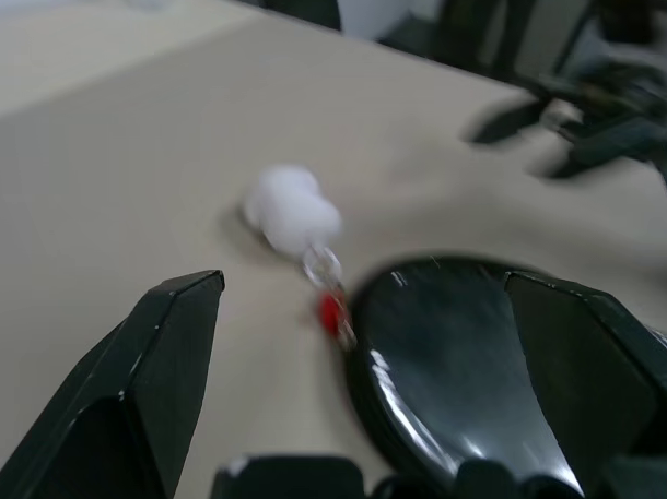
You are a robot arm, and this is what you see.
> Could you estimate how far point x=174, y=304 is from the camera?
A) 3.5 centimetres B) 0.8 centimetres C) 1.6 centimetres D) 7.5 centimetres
D) 7.5 centimetres
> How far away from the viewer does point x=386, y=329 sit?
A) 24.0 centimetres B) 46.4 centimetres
A) 24.0 centimetres
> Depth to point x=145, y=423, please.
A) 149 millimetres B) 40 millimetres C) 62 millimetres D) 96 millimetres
C) 62 millimetres
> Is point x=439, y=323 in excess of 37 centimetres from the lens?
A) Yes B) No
B) No
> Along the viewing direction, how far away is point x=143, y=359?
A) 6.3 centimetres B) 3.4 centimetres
A) 6.3 centimetres
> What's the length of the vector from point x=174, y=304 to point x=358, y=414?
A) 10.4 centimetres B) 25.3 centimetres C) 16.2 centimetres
C) 16.2 centimetres
